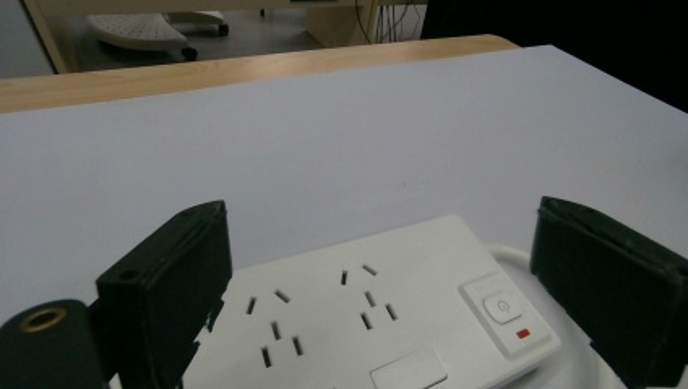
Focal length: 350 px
The white power strip at pixel (x=365, y=324) vs the point at (x=223, y=371): is the first one farther from the camera?
Yes

Let me know the depth of the point at (x=304, y=299). Report lengths in cm. Just the number.
15.8

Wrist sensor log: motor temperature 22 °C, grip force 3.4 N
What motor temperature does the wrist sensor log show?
22 °C

Of the point at (x=338, y=148) and the point at (x=31, y=64), which is a longer way from the camera?
point at (x=31, y=64)

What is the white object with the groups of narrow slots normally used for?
supplying electricity to plugged-in devices

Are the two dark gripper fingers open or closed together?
The gripper fingers are open, with a gap between them.

Please determine how far apart the white power strip at pixel (x=365, y=324) and the point at (x=114, y=227) are. Report lengths in cm. Just the number.
15.3

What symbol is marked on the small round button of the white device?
a power symbol

